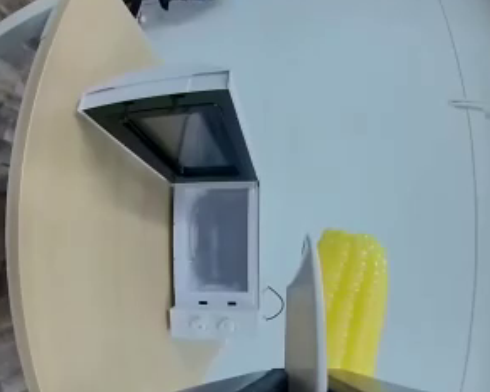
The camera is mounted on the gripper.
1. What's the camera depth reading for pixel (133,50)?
48.7 centimeters
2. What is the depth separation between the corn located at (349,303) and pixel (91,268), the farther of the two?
27.2 centimeters
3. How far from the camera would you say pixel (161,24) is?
143.7 centimeters
